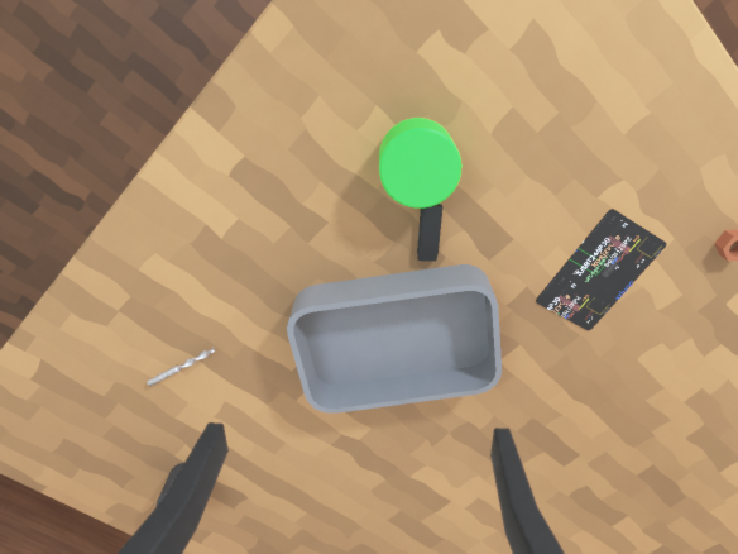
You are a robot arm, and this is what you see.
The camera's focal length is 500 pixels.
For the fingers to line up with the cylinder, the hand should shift 1.9 centimetres to the right.
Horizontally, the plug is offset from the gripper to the right.
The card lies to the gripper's right.
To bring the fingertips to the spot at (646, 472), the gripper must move 23.1 centimetres to the right, 28.3 centimetres down and 22.8 centimetres forward.
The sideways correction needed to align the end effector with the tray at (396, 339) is 0.4 centimetres to the right.
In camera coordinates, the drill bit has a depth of 37.6 centimetres.
